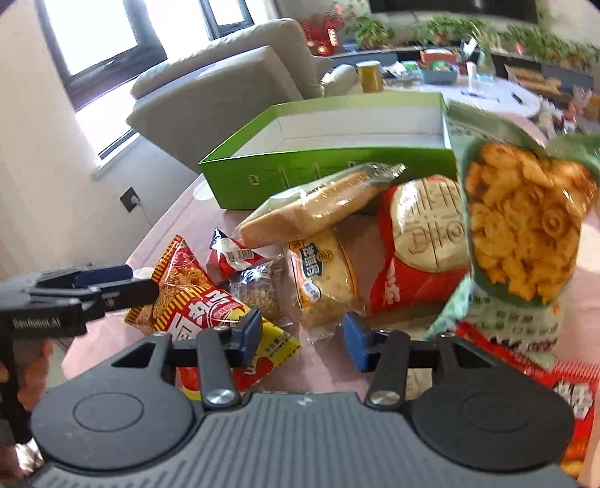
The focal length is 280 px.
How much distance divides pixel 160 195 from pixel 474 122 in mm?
1302

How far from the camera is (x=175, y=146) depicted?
0.793 meters

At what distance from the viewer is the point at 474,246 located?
10.1 centimetres

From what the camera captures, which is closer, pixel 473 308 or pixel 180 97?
pixel 473 308

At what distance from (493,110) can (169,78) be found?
912 mm

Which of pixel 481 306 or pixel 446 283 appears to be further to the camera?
pixel 446 283

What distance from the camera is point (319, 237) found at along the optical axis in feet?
0.672

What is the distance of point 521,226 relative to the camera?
8.5 centimetres

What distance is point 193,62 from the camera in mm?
564

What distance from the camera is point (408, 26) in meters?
1.614

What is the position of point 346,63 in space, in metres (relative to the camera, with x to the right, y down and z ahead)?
(0.355, -1.515, 1.885)

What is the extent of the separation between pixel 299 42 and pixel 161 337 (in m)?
0.715

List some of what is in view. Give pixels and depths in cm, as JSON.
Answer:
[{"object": "pale round cracker", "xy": [423, 243], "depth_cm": 16.4}]

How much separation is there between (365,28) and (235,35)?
1746 mm

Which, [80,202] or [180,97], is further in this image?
[80,202]

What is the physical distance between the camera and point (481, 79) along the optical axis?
796 mm

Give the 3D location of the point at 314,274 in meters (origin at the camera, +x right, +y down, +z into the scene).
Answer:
(0.008, 0.016, 0.186)

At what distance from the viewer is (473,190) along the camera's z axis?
97 mm
